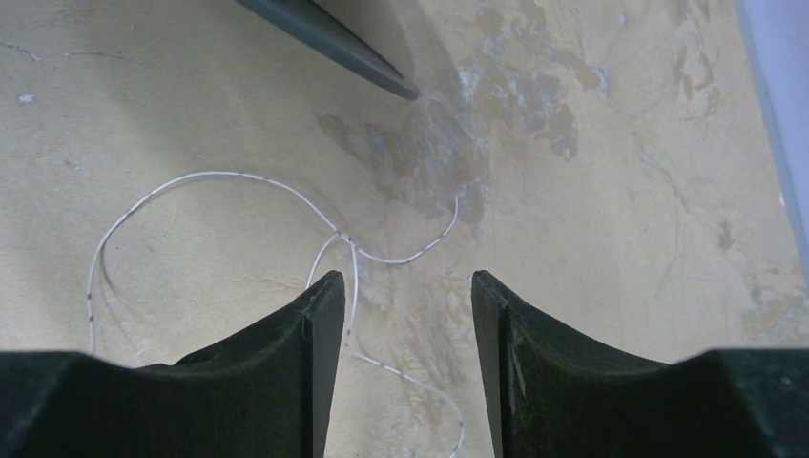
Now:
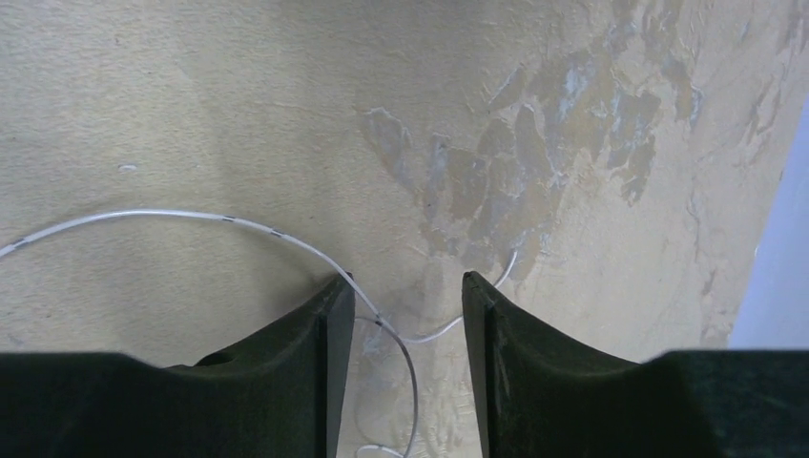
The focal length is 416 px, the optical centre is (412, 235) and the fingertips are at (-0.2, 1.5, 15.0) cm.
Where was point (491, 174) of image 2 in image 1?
[419, 144]
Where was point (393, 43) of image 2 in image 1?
[328, 76]
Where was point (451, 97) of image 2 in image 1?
[374, 100]
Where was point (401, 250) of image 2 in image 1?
[363, 199]
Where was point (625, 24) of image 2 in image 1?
[497, 36]
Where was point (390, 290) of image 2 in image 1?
[360, 228]
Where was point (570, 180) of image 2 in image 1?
[493, 144]
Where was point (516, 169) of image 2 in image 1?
[439, 139]
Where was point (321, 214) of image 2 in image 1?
[303, 176]
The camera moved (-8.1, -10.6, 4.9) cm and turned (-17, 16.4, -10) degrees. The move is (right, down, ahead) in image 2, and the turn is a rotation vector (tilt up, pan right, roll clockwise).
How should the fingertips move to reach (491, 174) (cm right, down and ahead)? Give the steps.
Match in image 1: (419, 144)
Lens distortion: small
Corrected for the turn = (419, 144) rotated by (17, -16.4, 10) degrees = (321, -13)
Parallax in y = -13 - 174 = -187 px
Pixels from centre = -13 - 235 = -248 px
Depth = (focal length * move down - pixels from centre * move ahead) / parallax = (416 * (-10.6) - (-248) * 4.9) / (-187) = (-4409.6 - (-1215.2)) / (-187) = -3194.4 / (-187) = 17.1 cm
Right of the camera = (x - centre x) * depth / focal length = (491 - 412) * 17.1 / 416 = 3.2 cm
Down from the camera = (y - centre y) * depth / focal length = (174 - 235) * 17.1 / 416 = -2.5 cm
Offset = (right, down, depth) - fingertips = (3.2, -2.5, 17.1) - (-0.2, 1.5, 15.0) = (3.4, -4.0, 2.1) cm
Would closing now pinch that exact spot? no
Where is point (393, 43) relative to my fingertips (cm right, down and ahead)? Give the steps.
Match in image 1: (328, 76)
Lens distortion: small
Corrected for the turn = (328, 76) rotated by (17, -16.4, 10) degrees = (213, -149)
Parallax in y = -149 - 43 = -192 px
Pixels from centre = -149 - 235 = -384 px
Depth = (focal length * move down - pixels from centre * move ahead) / parallax = (416 * (-10.6) - (-384) * 4.9) / (-192) = (-4409.6 - (-1881.6)) / (-192) = -2528 / (-192) = 13.2 cm
Right of the camera = (x - centre x) * depth / focal length = (393 - 412) * 13.2 / 416 = -0.6 cm
Down from the camera = (y - centre y) * depth / focal length = (43 - 235) * 13.2 / 416 = -6.1 cm
Offset = (right, down, depth) - fingertips = (-0.6, -6.1, 13.2) - (-0.2, 1.5, 15.0) = (-0.4, -7.6, -1.8) cm
Would closing now pinch that exact spot? no
